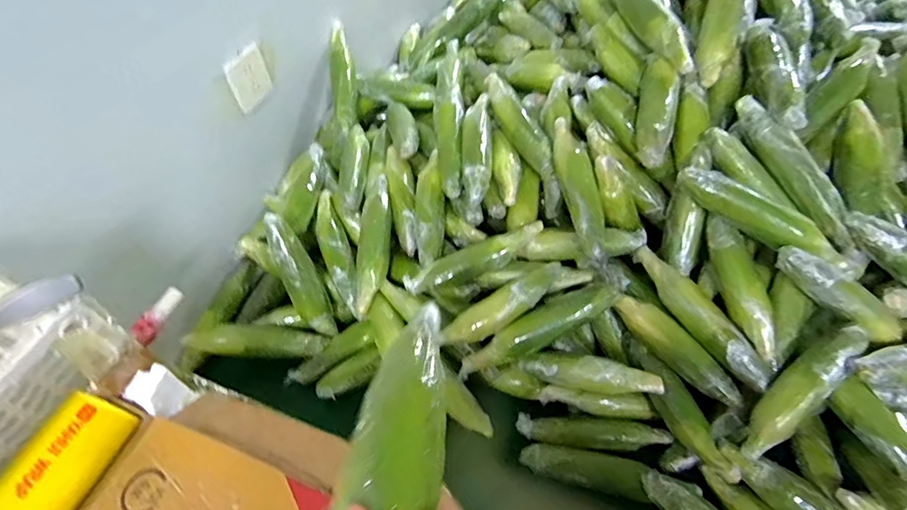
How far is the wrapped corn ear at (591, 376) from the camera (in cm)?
71.8
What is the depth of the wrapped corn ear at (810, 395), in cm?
65.6
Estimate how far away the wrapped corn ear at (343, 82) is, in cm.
103.5
